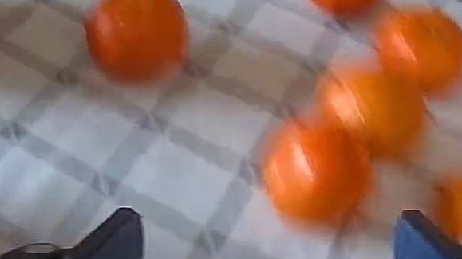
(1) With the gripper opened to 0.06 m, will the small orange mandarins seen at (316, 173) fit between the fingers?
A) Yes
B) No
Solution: A) Yes
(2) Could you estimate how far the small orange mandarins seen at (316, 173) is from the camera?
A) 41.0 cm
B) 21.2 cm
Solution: B) 21.2 cm
